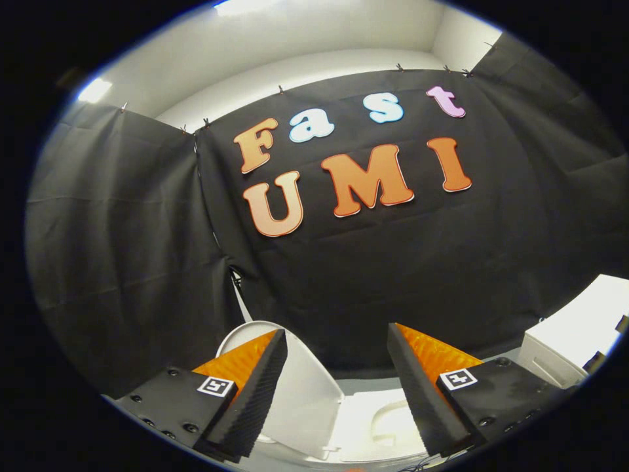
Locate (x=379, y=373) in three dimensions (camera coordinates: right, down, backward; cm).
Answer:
(35.3, 91.6, -95.7)

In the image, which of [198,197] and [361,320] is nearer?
[361,320]

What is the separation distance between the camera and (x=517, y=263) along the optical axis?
70.6 centimetres

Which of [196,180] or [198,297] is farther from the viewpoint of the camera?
[196,180]

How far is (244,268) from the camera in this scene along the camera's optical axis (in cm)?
115.7

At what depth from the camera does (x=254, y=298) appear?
1178 mm

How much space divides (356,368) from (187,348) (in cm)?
92.1

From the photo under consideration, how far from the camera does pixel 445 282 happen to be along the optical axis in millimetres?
832

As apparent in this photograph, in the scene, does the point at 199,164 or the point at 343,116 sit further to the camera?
the point at 199,164

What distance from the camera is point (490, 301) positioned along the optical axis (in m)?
0.755

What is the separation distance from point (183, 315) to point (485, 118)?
6.482ft

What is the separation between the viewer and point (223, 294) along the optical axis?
1.057 meters

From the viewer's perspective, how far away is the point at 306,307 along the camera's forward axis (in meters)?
1.048

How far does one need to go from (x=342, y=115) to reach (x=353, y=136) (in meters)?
0.180

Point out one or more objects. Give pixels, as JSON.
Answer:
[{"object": "white toilet lid", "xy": [306, 387]}]

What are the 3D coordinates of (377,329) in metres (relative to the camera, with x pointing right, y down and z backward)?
(0.305, 0.531, -0.937)

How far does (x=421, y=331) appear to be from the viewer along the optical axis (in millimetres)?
868

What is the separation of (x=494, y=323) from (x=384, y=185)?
40.11 inches
